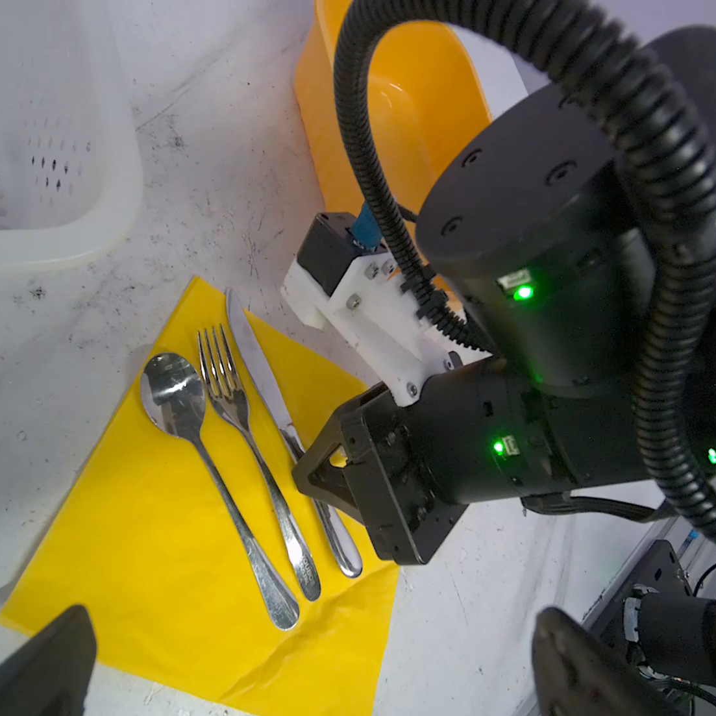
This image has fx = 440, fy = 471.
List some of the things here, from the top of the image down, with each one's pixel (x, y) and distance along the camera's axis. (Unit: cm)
- metal fork: [223, 383]; 27.0 cm
- metal spoon: [172, 395]; 24.3 cm

